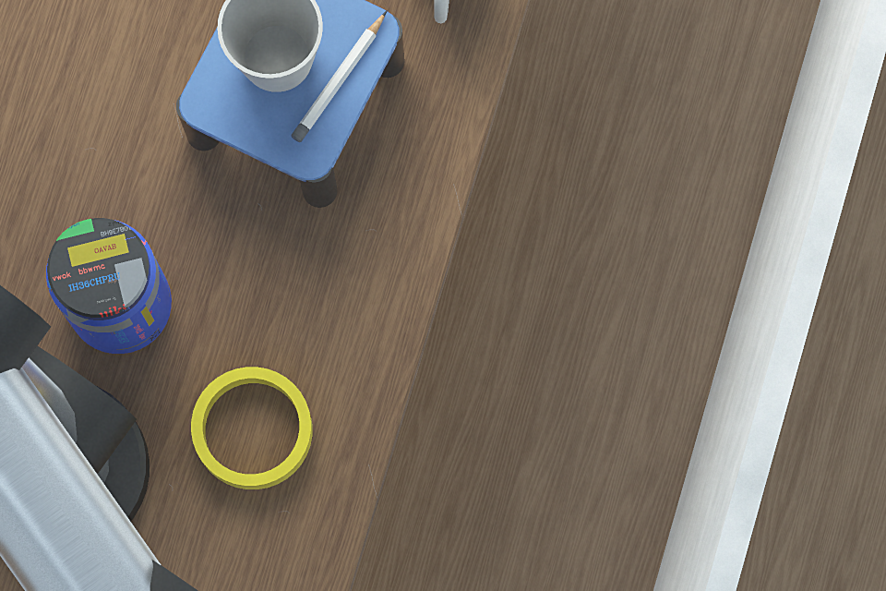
Prompt: what's the real distance the jar near column 109, row 285 to the pencil near column 337, row 80
Options: 24 centimetres | 16 centimetres | 7 centimetres | 11 centimetres
Response: 24 centimetres

Prompt: does the cup near column 271, row 40 exceed 500 centimetres in distance from the camera
Options: No | Yes
Response: No

Prompt: Can you measure the point at column 24, row 410 to the cup near column 271, row 40?
Options: 27 centimetres | 52 centimetres
Response: 52 centimetres

Prompt: Please determine how far apart the point at column 381, row 416 and the point at column 111, row 258 are.
Options: 73 centimetres | 27 centimetres | 37 centimetres | 52 centimetres
Response: 27 centimetres

Prompt: depth check: the jar near column 109, row 285 vs the point at column 24, row 410, which is farther
Options: the jar near column 109, row 285 | the point at column 24, row 410
Response: the jar near column 109, row 285

